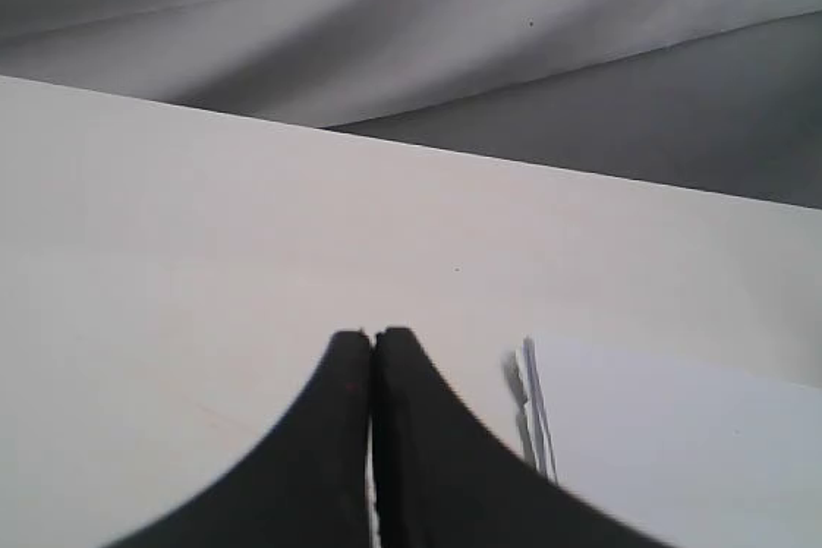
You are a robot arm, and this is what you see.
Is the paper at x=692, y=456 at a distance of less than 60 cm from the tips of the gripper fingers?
yes
